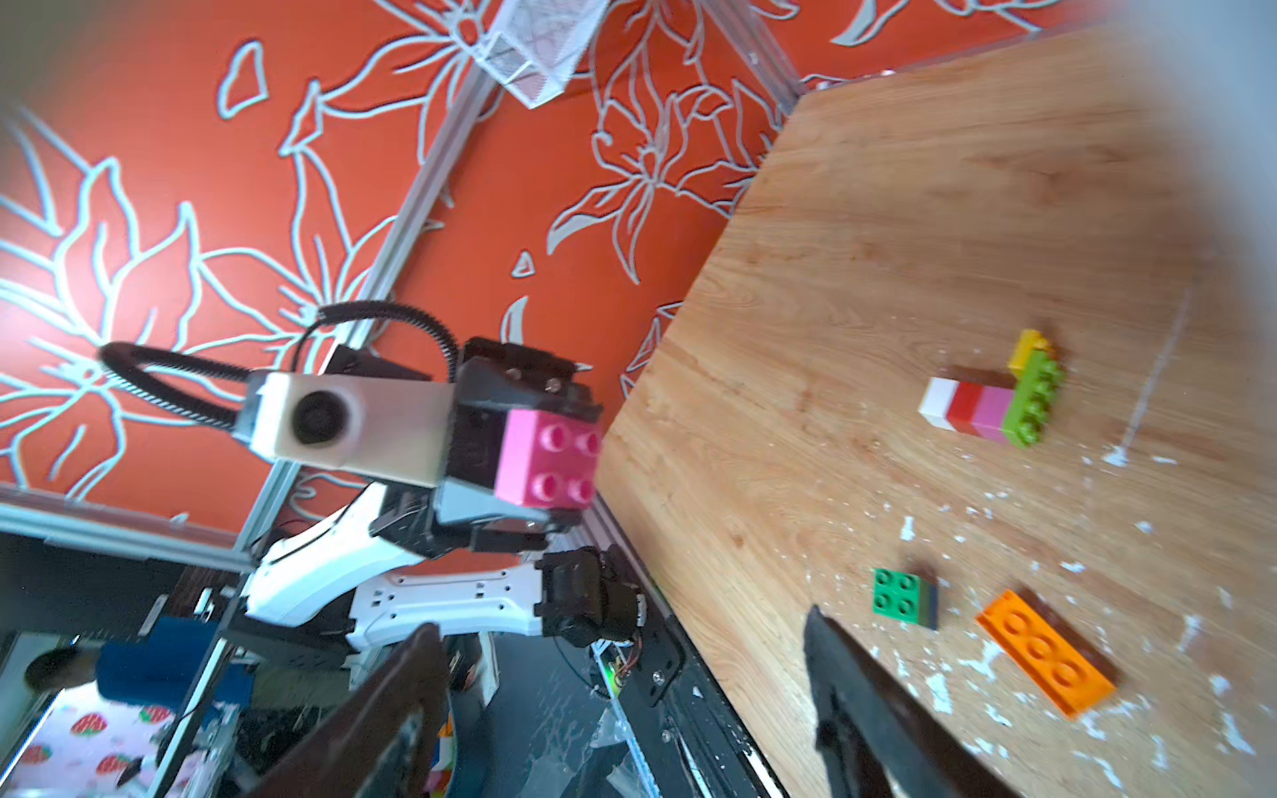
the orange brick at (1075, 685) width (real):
3.0 cm
